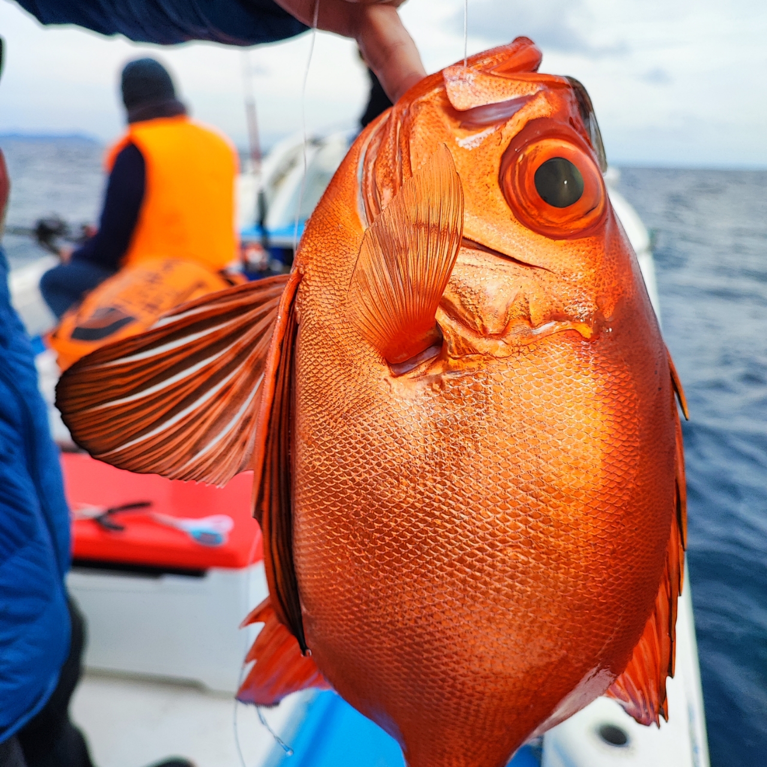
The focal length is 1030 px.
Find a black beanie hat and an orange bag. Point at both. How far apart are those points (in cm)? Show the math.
Black beanie hat: at (148, 91), depth: about 368.1 cm
Orange bag: at (130, 304), depth: about 300.7 cm
Offset in the image plane: about 81.8 cm
Depth offset = 368.1 - 300.7 = 67.4 cm
Distance = sqrt(offset in the image plane^2 + depth offset^2) = sqrt(81.8^2 + 67.4^2) = 106.0 cm
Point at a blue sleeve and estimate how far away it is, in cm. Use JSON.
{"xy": [117, 211], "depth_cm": 358.8}
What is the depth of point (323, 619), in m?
1.473
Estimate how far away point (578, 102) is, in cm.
146.0
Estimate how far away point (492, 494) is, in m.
1.408
